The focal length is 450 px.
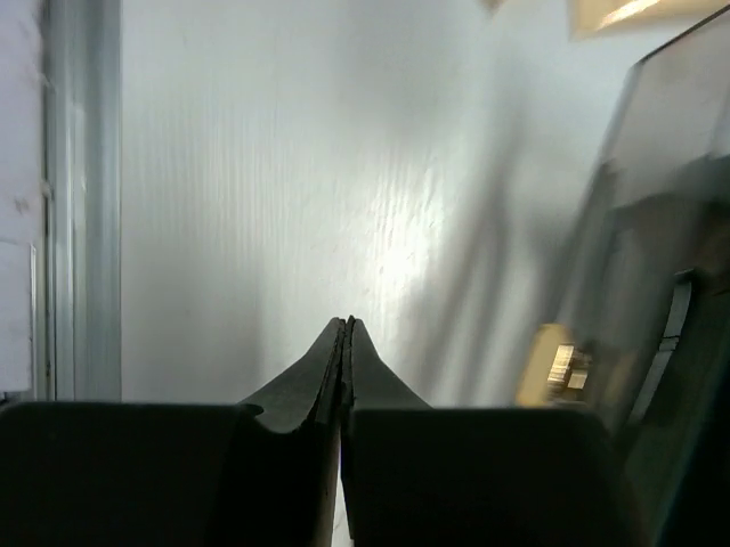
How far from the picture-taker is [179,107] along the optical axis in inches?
10.77

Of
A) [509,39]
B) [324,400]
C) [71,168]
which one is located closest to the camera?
[324,400]

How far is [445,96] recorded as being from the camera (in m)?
0.30

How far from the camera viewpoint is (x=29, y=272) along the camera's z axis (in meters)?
0.27

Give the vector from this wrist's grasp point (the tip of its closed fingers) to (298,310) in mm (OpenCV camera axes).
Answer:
(-38, 3, 145)

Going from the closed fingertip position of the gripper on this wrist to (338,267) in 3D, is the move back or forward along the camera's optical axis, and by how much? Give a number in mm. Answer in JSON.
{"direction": "forward", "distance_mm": 146}

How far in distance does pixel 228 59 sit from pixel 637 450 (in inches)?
14.00

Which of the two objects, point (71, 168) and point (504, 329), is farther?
point (504, 329)

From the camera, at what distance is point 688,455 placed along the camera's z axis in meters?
0.25

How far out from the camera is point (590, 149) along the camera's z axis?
313mm

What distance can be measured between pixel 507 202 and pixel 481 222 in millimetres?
23

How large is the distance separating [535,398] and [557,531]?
178mm

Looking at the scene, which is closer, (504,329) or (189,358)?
(189,358)

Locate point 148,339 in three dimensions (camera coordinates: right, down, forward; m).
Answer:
(-0.137, 0.037, 0.282)

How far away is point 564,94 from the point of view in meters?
0.31

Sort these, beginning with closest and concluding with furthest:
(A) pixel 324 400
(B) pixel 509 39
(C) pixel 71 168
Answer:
(A) pixel 324 400
(C) pixel 71 168
(B) pixel 509 39

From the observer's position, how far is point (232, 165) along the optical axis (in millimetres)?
281

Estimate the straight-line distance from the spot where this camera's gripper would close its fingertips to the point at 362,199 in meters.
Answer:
0.16

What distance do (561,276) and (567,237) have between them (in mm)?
28

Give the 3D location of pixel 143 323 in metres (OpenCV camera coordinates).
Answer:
(-0.140, 0.027, 0.280)

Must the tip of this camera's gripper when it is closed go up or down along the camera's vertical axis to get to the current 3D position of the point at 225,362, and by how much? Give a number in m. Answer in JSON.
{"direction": "down", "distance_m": 0.037}

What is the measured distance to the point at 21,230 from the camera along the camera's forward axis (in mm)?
263

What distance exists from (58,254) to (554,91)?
0.34 m

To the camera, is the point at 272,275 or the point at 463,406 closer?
the point at 272,275

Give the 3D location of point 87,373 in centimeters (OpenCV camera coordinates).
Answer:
(-17.5, 5.8, 27.8)

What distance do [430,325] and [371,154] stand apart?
12.2 cm

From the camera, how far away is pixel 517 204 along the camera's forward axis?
30.9 cm
